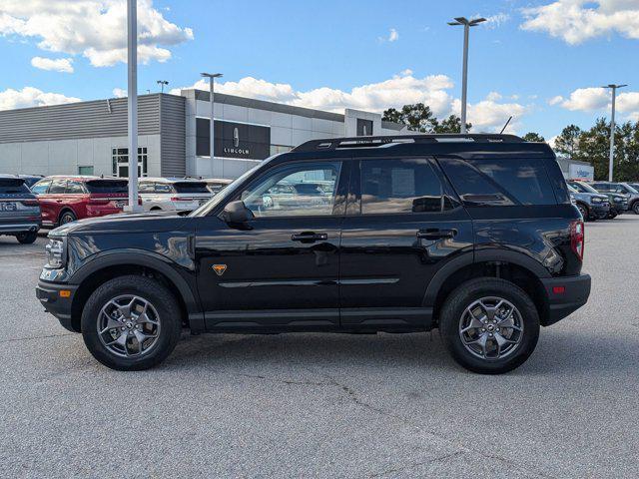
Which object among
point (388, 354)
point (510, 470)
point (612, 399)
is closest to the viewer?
point (510, 470)

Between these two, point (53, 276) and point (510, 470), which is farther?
point (53, 276)

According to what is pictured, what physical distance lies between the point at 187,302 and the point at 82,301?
93 cm

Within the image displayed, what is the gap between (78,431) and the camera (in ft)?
13.1

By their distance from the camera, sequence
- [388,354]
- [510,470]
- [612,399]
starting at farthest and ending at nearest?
[388,354] > [612,399] > [510,470]

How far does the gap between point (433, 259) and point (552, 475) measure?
2.08m

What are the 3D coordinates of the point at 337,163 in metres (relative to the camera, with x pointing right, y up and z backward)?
(0.15, 0.62, -5.35)

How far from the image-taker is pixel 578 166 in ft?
212

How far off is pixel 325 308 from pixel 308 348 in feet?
3.13

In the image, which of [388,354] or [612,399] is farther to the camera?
[388,354]

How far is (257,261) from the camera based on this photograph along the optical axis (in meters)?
5.15

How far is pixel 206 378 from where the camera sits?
16.7 ft

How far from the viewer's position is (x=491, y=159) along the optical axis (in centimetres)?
534

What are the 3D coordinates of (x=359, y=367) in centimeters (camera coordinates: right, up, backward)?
(33, -106, -541)

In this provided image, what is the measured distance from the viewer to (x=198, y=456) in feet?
12.0

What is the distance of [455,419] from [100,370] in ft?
9.39

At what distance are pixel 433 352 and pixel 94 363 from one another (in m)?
2.93

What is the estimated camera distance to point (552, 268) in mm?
5219

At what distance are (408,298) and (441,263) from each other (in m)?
0.38

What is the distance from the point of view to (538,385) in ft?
16.2

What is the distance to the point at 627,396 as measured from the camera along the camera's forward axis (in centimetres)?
470

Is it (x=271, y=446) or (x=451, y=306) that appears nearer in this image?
(x=271, y=446)

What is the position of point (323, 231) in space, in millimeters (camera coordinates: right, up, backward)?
(35, 67, -5164)
